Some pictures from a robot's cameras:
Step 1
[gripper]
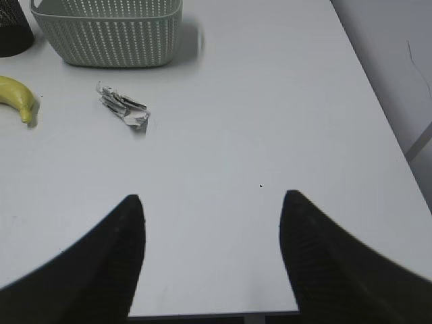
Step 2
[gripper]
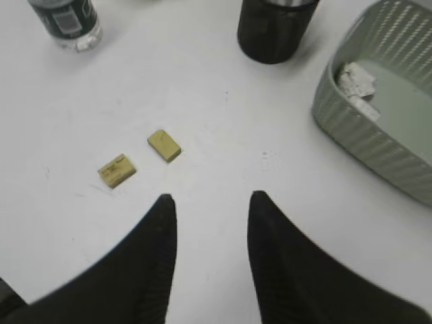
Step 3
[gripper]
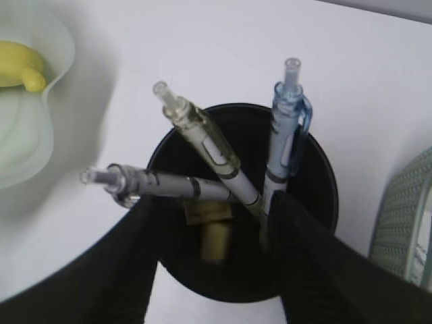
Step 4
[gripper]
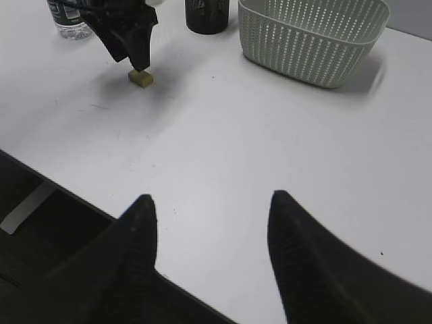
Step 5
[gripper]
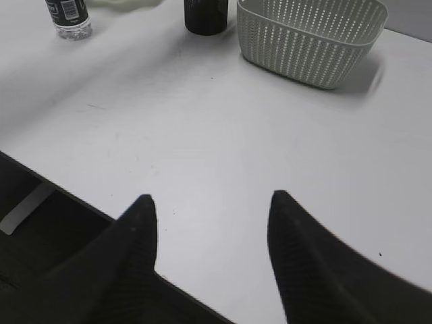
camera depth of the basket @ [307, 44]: 445mm
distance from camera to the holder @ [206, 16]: 561mm
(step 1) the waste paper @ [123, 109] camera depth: 438mm
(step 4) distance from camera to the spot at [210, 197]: 377mm
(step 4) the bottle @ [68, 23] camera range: 537mm
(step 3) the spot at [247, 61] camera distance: 249mm
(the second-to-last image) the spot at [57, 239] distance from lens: 1074mm
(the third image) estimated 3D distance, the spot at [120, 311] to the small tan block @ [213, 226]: 111mm
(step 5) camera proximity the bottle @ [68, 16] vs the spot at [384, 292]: the spot at [384, 292]
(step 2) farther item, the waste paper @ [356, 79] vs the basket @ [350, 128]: the waste paper
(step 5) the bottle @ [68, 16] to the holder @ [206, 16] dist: 220mm
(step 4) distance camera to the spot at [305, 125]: 449mm
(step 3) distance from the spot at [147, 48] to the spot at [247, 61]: 78mm
